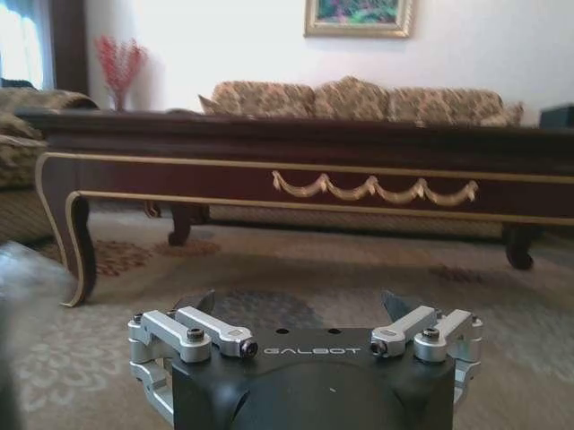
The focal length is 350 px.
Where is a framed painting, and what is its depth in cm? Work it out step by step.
Position in the image: (343, 18)
Edges: (306, 18), (413, 18)
Apparent span = 413 - 306 = 107 px
Real span ~ 79.2 cm
Distance from the camera = focal length * real span / apparent span = 350 * 79.2 / 107 = 259.1 cm
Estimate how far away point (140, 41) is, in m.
2.836
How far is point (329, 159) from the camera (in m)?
0.793
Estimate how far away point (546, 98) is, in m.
2.575
